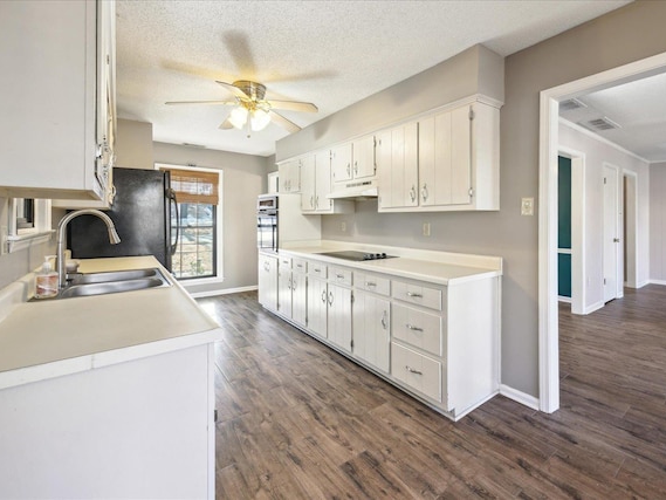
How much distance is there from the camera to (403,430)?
2097 mm

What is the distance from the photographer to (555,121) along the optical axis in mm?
2245

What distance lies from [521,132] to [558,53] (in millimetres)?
522

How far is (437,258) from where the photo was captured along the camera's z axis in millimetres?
2985

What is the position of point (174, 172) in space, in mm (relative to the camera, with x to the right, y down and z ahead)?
(-2516, -1234, 5496)

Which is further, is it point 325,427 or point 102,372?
point 325,427

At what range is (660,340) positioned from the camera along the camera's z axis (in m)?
3.54

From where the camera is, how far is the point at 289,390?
8.63 feet

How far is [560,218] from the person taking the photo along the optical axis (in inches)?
203

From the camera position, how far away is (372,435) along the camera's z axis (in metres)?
2.06

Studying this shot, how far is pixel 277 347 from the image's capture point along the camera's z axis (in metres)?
3.52

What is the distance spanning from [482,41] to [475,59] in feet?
0.36

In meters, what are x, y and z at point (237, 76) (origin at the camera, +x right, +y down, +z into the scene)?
(-0.84, -1.52, 3.00)

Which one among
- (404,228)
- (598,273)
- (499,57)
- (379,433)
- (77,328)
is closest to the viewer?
(77,328)

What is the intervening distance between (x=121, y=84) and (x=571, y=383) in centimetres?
466

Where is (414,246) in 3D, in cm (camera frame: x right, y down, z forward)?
(80, -3, 325)

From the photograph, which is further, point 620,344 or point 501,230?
point 620,344

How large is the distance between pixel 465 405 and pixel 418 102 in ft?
7.76

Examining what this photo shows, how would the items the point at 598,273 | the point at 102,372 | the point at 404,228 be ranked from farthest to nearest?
the point at 598,273 → the point at 404,228 → the point at 102,372

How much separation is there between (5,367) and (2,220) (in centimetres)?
78

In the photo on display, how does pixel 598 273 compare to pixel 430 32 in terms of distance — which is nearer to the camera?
pixel 430 32

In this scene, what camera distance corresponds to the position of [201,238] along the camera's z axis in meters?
5.92

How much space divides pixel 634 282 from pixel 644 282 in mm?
495
